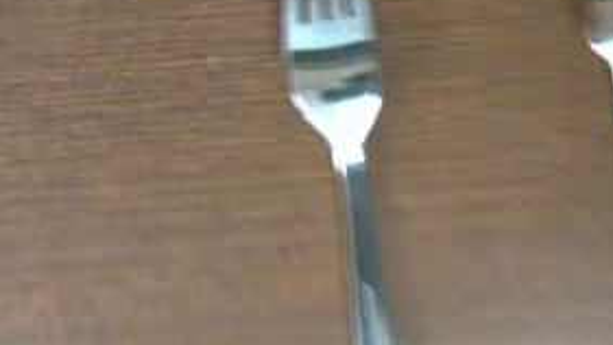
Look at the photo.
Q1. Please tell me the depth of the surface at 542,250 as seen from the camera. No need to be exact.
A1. roughly 0.22m

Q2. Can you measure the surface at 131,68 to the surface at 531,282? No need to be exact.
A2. roughly 0.14m

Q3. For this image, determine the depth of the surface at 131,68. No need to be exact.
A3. roughly 0.23m

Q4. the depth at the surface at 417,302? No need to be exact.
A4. roughly 0.22m

